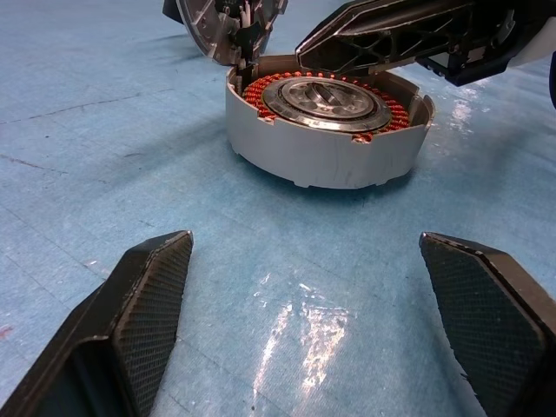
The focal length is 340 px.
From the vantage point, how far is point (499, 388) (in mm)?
66

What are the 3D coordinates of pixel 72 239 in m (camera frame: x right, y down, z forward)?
(-0.067, 0.009, 0.112)

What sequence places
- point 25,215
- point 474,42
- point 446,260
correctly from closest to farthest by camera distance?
point 446,260 < point 25,215 < point 474,42

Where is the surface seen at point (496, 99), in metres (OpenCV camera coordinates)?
(0.182, -0.094, 0.280)

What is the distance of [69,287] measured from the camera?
99 millimetres

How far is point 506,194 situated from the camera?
17.0cm

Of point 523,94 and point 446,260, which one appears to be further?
point 523,94

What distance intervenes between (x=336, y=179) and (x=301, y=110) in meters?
0.034

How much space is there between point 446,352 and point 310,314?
41mm

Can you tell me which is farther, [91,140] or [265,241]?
[91,140]

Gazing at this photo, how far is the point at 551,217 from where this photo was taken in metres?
0.159

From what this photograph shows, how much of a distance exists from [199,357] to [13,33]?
0.303 m

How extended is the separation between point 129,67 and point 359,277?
21.0 cm

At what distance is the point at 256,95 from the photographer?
15.6 centimetres

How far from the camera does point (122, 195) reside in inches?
5.17

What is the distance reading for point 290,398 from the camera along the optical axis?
0.084m

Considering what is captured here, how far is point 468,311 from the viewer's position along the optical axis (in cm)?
7.7

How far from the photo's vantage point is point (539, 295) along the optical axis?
0.210 ft

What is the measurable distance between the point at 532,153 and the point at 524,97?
0.116 meters

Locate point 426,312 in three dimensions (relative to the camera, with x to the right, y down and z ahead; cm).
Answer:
(4.8, 3.2, 10.8)

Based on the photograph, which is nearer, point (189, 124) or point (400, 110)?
point (400, 110)

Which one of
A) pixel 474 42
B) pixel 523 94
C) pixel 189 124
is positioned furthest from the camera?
pixel 523 94

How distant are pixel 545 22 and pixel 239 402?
0.613 ft
